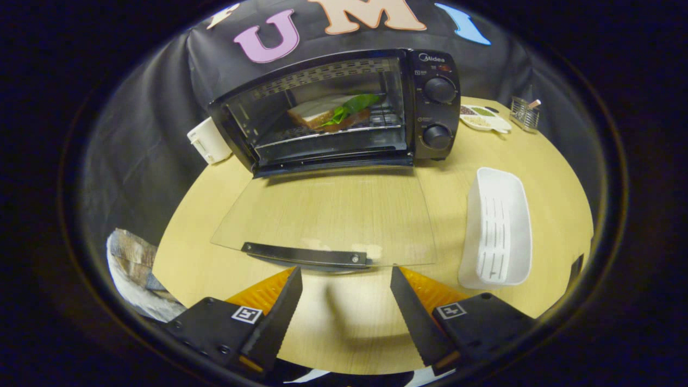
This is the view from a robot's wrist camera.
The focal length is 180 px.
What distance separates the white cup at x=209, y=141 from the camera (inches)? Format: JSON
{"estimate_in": 15.3}

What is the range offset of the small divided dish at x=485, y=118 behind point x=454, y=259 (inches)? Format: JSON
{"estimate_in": 6.4}

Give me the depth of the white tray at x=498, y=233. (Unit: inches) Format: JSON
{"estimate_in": 6.2}

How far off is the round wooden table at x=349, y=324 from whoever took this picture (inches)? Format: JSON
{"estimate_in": 5.4}

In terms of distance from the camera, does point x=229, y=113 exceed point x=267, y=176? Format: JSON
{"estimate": false}

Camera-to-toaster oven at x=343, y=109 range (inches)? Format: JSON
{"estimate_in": 8.8}

